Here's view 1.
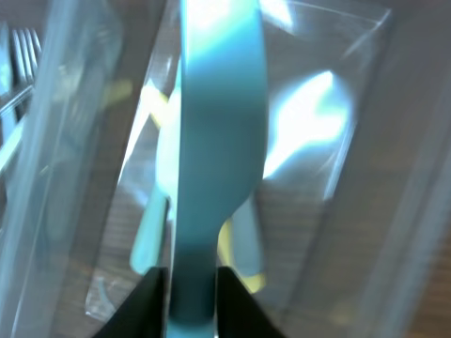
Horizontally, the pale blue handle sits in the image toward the left.
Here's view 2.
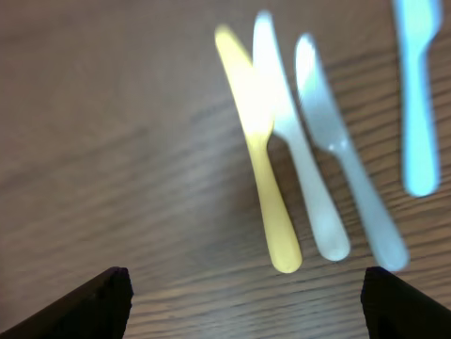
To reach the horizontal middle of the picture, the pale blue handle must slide left.
